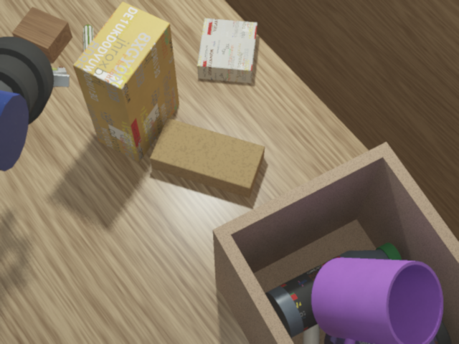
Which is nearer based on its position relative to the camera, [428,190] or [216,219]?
[216,219]

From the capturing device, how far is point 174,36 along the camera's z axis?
1001 millimetres

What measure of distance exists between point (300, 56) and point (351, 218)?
0.918 meters

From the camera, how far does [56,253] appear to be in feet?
2.832

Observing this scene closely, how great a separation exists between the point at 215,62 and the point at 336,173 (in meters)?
0.293

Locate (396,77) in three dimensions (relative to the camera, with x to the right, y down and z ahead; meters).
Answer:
(0.329, -0.187, 1.424)

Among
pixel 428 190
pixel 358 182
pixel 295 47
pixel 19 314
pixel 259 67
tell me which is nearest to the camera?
pixel 358 182

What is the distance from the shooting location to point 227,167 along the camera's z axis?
88.0 cm

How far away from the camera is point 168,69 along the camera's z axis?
0.859 meters

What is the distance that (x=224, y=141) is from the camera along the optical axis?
0.895 meters

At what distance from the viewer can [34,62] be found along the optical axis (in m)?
0.653

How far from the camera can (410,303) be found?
2.303 feet

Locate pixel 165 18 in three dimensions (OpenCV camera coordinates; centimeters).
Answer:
(-9.0, -21.5, 101.4)

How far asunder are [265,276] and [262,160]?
5.88 inches

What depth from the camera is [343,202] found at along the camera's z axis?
79.2cm

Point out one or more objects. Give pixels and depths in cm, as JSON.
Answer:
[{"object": "box", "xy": [207, 158], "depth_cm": 88.5}]

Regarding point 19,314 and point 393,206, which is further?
point 19,314

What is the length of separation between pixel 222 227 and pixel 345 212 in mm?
193
